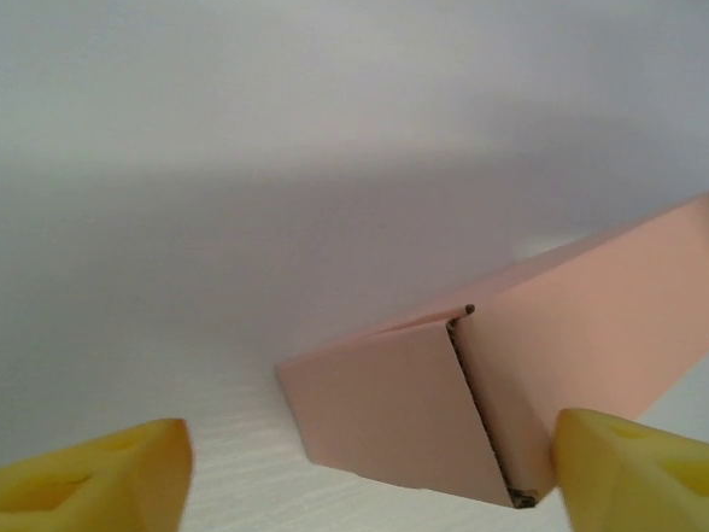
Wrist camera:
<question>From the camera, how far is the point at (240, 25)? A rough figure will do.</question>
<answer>8 inches</answer>
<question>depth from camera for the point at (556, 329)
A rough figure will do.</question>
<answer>4 inches</answer>
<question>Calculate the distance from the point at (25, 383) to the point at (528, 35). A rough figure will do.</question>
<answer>14 inches</answer>
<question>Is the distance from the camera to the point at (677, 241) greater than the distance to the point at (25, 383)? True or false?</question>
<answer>true</answer>
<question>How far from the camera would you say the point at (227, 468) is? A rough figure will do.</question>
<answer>6 inches</answer>
